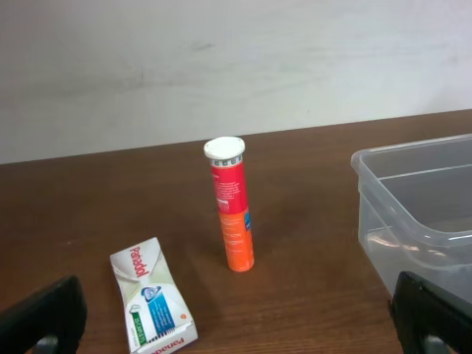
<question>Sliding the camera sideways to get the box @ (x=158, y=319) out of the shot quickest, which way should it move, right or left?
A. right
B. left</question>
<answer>A</answer>
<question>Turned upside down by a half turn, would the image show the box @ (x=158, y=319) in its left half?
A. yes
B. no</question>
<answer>B</answer>
